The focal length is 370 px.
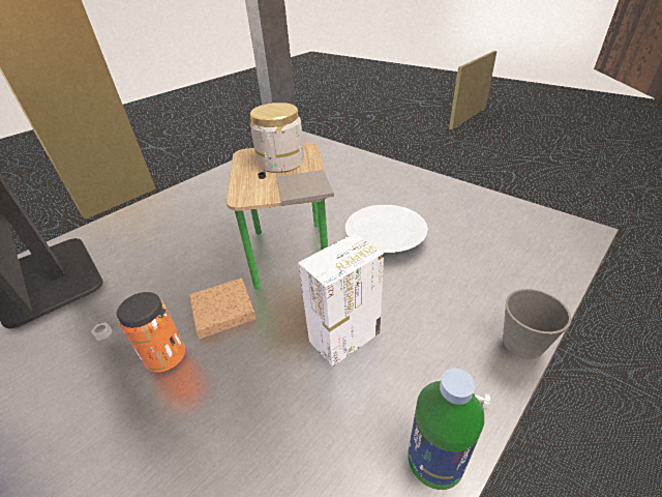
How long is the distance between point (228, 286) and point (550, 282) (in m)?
0.591

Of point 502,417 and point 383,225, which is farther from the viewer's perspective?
point 383,225

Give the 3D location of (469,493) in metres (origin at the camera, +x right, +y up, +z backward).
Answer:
(0.158, -0.281, -0.427)

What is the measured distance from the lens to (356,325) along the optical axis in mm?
550

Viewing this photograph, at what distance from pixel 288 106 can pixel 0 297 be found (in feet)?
2.151

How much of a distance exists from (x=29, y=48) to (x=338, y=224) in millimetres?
2042

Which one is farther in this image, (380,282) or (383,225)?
(383,225)

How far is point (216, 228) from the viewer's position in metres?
0.871

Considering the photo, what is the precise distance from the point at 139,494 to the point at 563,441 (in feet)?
4.110

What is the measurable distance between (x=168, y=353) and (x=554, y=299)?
57.9 cm

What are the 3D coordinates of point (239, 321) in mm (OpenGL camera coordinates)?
(-156, -124, -634)

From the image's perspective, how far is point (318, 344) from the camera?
57.5 cm

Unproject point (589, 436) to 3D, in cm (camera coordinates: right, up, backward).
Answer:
(82.3, -59.9, -118.6)

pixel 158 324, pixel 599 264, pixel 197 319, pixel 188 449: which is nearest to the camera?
pixel 188 449

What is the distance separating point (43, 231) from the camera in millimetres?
2279

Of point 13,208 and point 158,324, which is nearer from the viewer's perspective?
point 158,324

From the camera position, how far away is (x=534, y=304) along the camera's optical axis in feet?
1.880

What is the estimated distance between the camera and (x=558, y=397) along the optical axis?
129.2cm

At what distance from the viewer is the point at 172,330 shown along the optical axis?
553 mm

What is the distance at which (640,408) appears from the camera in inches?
49.07

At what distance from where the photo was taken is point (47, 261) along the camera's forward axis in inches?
28.27

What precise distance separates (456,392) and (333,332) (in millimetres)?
211

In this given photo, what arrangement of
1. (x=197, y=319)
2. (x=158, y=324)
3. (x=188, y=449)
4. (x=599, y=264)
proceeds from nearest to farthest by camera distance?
(x=188, y=449)
(x=158, y=324)
(x=197, y=319)
(x=599, y=264)
